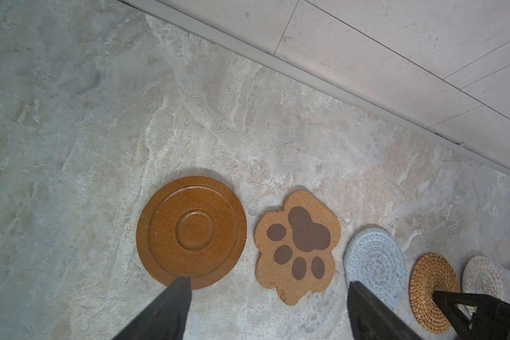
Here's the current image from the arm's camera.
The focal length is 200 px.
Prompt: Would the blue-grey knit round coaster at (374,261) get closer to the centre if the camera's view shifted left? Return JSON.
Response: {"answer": "no"}

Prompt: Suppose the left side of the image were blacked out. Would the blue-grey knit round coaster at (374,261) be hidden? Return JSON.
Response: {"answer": "no"}

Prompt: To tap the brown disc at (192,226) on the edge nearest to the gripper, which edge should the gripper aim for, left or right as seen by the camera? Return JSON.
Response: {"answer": "right"}

